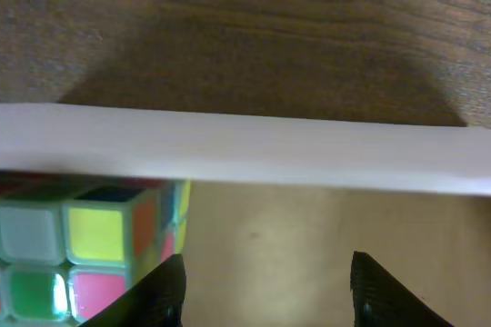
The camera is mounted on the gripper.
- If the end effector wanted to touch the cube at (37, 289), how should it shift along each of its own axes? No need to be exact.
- Left by 7 centimeters, down by 0 centimeters, back by 0 centimeters.
